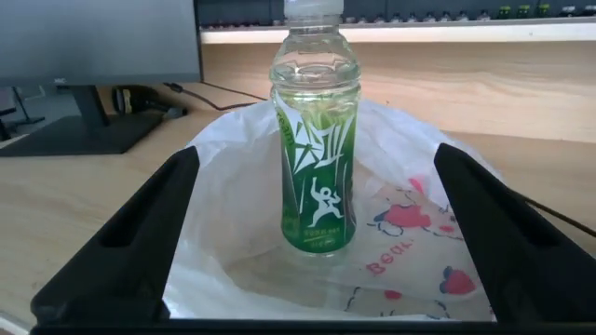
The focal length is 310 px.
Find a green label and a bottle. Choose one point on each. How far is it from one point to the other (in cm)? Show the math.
Green label: at (318, 129), depth ≈ 22.1 cm
Bottle: at (315, 68), depth ≈ 20.4 cm
Gap across the image ≈ 3.9 cm
Depth gap = 22.1 − 20.4 = 1.7 cm
Total distance = √(gap across the image² + depth gap²) = √(3.9² + 1.7²) = 4.3 cm
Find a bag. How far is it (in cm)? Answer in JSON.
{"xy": [402, 277], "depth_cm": 26.9}
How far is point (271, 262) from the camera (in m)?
0.289
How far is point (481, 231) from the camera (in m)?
0.090
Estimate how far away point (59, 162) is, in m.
0.521
